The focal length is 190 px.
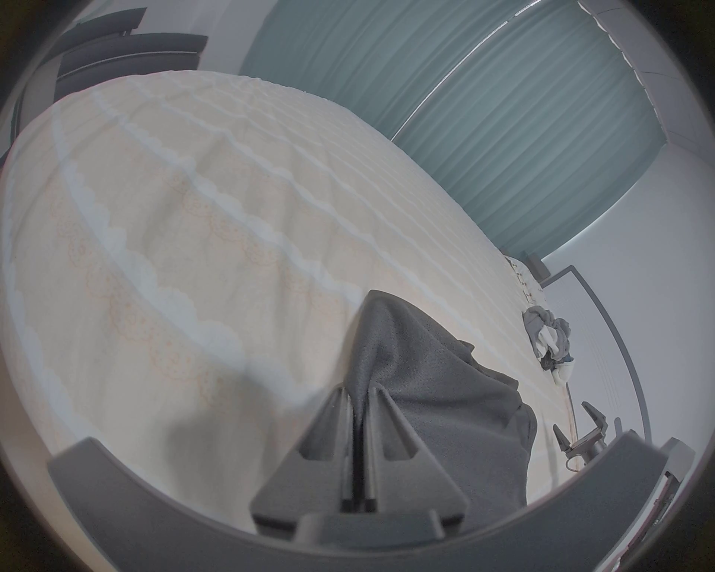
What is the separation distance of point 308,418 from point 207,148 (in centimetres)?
22.9

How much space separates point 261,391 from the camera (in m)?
0.078

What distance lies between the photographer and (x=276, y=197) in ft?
0.495

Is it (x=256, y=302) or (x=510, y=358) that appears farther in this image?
(x=510, y=358)

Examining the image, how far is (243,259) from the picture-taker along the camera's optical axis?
108 mm

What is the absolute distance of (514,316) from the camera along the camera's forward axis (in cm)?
47.2

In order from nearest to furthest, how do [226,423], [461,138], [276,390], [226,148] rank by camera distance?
[226,423] < [276,390] < [226,148] < [461,138]

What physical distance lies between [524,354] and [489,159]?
4.792 ft

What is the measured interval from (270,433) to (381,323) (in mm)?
91

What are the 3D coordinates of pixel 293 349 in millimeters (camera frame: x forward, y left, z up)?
(99, 34, -34)

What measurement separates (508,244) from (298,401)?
201.3cm

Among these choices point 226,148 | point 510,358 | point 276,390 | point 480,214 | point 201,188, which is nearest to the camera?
point 276,390

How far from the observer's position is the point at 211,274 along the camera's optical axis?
0.091m

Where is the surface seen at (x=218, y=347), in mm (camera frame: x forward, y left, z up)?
(77, 65, -29)

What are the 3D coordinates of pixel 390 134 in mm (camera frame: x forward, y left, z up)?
(1218, -257, 1144)

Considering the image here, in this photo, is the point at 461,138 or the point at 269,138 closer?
the point at 269,138

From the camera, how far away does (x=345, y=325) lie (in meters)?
0.126

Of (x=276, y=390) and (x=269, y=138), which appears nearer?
(x=276, y=390)

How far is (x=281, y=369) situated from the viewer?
0.293ft

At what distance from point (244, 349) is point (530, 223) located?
6.663 feet

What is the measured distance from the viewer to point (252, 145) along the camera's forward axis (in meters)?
0.171

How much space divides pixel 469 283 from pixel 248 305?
35.9cm

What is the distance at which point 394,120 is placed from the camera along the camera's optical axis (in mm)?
1141
